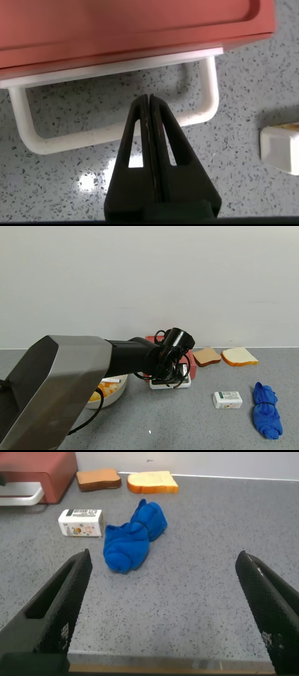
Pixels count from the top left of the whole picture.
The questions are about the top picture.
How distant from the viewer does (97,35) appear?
0.104 metres

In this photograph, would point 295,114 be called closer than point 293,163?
No

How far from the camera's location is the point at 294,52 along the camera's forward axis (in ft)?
0.759

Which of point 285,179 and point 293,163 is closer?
point 293,163

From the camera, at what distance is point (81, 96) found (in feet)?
0.577

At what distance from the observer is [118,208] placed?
2.59 inches

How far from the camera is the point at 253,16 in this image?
0.410 ft

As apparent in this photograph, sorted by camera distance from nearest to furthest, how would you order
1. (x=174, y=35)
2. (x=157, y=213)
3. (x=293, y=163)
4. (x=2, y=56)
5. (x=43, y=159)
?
(x=157, y=213)
(x=2, y=56)
(x=174, y=35)
(x=43, y=159)
(x=293, y=163)

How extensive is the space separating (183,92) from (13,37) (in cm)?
14.9

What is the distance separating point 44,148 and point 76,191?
0.071 metres

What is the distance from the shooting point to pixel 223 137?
0.714 feet

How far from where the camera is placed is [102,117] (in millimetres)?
182

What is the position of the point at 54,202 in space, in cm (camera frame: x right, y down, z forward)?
(-8.8, 8.4, 17.7)

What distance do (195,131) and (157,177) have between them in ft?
0.448

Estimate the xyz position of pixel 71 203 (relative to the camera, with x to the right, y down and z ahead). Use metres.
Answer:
(-0.073, 0.085, 0.182)

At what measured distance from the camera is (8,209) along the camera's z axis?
16.7cm

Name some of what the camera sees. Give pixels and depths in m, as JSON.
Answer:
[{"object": "drawer", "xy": [104, 31], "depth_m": 0.105}]

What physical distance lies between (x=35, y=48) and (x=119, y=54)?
0.042m
